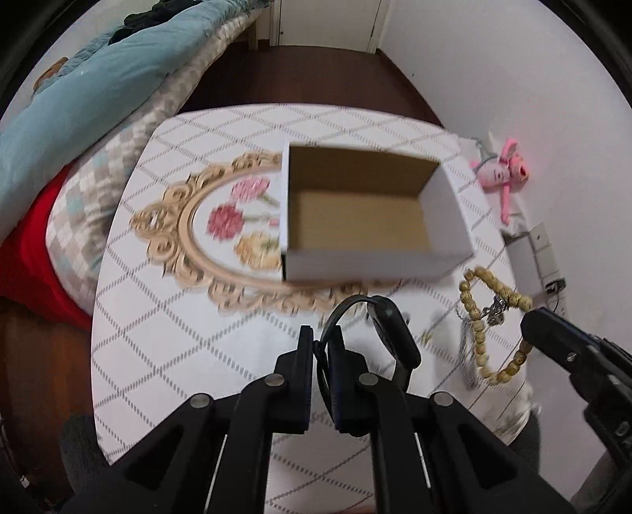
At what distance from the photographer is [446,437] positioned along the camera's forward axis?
49 millimetres

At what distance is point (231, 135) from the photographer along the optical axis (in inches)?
11.98

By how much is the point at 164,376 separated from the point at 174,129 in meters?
0.37

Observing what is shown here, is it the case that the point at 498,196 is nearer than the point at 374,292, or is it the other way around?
the point at 374,292

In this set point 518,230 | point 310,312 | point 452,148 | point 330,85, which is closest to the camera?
point 310,312

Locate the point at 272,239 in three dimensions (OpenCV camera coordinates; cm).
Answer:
(-4.8, -3.1, 25.1)

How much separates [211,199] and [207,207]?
0.46 inches

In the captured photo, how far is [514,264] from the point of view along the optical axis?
2.263ft

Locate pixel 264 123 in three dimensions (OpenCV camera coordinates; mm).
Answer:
(-82, -222, 319)

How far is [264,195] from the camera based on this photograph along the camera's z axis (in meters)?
0.27

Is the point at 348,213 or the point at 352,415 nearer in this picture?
the point at 352,415

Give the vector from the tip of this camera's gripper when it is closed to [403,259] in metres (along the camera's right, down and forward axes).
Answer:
(0.073, -0.042, 0.069)

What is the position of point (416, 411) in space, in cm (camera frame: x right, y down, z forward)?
(3.4, 4.9, 6.8)

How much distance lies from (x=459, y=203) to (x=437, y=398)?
0.21 meters

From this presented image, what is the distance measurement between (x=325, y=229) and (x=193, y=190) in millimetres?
173

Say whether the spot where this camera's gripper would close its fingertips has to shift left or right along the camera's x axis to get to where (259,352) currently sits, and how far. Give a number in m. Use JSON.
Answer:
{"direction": "left", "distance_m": 0.054}

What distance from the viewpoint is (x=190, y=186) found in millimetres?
264

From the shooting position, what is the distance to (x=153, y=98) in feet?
1.07

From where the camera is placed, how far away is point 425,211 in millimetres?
278

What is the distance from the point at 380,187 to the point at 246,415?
0.28m

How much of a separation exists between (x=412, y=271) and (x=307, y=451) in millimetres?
206

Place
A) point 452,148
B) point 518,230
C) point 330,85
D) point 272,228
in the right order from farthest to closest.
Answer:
1. point 330,85
2. point 518,230
3. point 452,148
4. point 272,228

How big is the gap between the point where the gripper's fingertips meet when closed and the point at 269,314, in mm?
104

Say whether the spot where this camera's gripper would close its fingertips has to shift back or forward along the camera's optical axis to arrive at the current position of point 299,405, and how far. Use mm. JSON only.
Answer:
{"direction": "back", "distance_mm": 57}

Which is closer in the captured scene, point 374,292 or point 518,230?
point 374,292

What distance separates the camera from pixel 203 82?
41.87 inches

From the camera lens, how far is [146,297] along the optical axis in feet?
0.69
